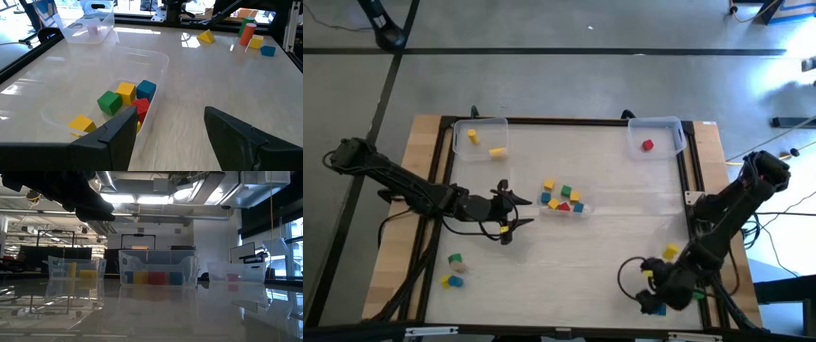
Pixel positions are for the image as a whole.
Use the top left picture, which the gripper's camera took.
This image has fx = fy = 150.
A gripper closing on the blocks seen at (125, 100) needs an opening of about 3.9 centimeters.
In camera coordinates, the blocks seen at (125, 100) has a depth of 29.3 centimeters.
